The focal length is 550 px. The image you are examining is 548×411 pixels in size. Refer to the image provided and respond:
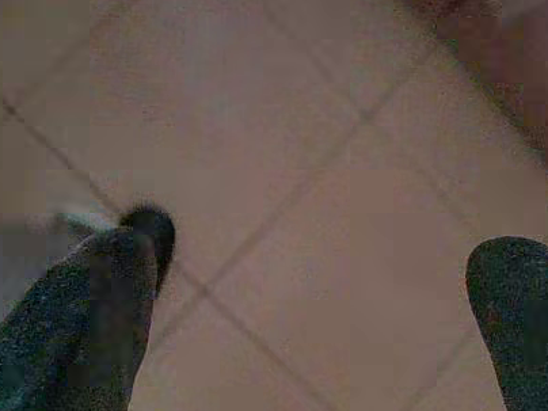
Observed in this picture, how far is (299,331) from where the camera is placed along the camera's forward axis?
2.162ft

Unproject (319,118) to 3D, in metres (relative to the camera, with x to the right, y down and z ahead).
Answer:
(0.055, -0.106, 0.673)

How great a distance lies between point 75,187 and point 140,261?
1.776 feet

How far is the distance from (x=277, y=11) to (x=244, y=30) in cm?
4.8

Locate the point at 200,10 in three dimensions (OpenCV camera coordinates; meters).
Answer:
(-0.087, -0.227, 0.638)

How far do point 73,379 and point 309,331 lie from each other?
0.618 metres

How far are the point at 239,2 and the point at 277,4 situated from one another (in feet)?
0.153

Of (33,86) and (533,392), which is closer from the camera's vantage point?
(533,392)

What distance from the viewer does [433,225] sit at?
70.7 cm

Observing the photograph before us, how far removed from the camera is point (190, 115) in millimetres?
633

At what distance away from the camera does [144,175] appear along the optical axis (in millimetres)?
618

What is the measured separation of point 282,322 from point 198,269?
0.122 meters

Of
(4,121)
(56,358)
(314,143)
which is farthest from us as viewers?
(314,143)

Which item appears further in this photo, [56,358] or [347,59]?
[347,59]

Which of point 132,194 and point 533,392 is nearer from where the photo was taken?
point 533,392

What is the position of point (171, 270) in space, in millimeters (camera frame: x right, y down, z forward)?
(-119, 75, 621)

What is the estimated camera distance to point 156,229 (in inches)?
24.06

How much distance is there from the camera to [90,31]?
1.997 ft

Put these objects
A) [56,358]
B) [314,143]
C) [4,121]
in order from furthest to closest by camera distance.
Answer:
1. [314,143]
2. [4,121]
3. [56,358]

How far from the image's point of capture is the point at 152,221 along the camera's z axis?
2.009 ft

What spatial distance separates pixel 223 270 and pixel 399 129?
0.287 meters

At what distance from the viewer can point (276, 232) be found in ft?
2.152

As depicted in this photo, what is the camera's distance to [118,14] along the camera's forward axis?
61.6 cm
